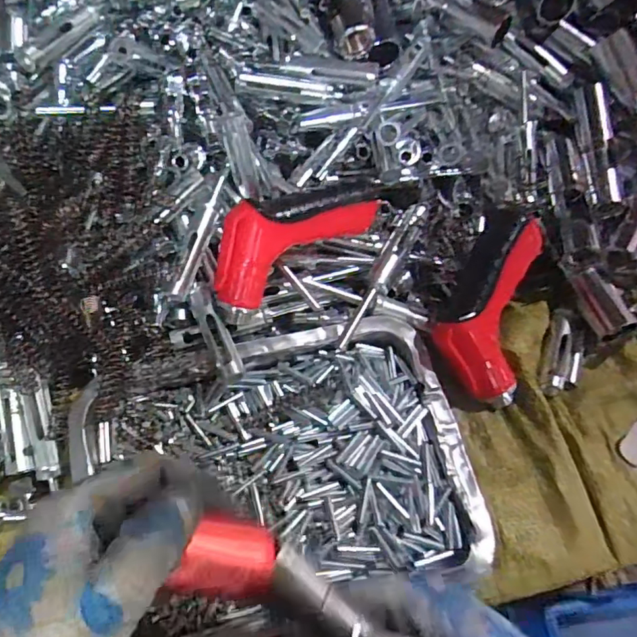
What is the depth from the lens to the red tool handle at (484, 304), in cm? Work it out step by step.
Edges: (508, 207), (470, 397)
Real size across the view ≈ 13.7 cm
Apparent size = √((508 - 470)² + (397 - 207)²) = 194 px
Focal length ≈ 500 px
Distance from the camera = focal length · real size / apparent size = 500 · 13.7 / 194 = 35.3 cm
